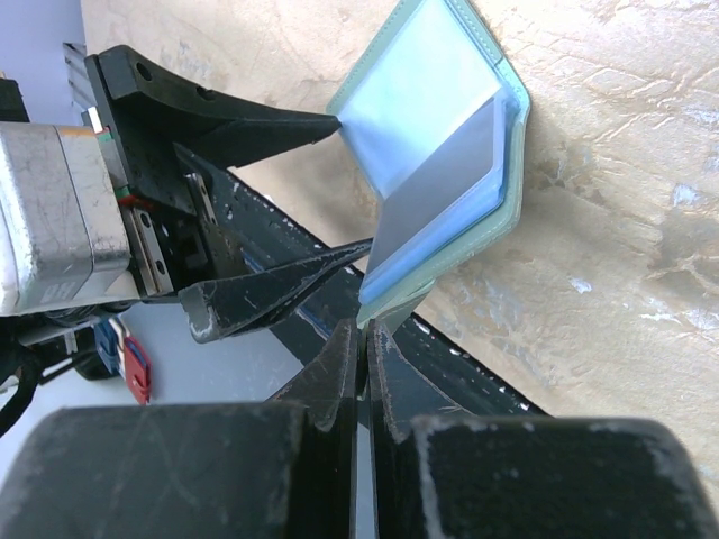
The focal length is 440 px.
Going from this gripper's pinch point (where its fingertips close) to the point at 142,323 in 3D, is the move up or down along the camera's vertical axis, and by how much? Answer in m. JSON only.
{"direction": "down", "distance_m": 0.055}

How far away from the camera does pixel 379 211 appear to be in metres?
0.270

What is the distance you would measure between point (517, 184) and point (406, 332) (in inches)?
5.48

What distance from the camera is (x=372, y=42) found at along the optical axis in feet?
0.768

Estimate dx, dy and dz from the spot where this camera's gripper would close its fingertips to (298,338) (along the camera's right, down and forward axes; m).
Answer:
(-0.056, 0.033, 0.214)

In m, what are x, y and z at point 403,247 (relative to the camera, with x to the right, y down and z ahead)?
(0.015, -0.012, 0.191)

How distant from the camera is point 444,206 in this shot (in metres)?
0.178

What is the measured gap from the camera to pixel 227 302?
0.173 meters

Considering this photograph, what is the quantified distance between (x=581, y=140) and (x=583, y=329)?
0.273 feet

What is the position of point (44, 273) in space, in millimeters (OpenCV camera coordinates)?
(-77, -1, 103)

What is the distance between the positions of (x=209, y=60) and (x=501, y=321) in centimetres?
30.9

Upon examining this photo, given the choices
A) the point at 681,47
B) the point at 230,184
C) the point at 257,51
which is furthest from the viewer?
the point at 230,184

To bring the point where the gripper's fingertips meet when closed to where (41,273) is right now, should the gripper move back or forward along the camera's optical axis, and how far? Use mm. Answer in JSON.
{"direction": "back", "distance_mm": 47}

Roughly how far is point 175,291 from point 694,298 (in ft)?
0.675

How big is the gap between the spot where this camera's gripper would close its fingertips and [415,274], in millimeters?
46

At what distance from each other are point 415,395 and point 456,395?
190 mm

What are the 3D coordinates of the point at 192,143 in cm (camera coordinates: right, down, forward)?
(-8.6, -6.5, 21.5)

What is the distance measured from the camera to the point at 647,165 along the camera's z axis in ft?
0.542

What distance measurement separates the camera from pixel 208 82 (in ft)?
1.206

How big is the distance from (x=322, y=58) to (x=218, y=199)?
18.2 centimetres

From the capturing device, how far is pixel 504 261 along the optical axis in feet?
0.720

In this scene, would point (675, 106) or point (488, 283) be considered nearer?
point (675, 106)

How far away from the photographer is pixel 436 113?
0.218m

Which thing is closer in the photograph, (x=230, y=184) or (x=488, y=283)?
(x=488, y=283)

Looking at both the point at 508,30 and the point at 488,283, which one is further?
the point at 488,283

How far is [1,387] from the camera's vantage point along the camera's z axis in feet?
0.597

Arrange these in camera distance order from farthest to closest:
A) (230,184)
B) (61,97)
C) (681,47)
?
(61,97)
(230,184)
(681,47)
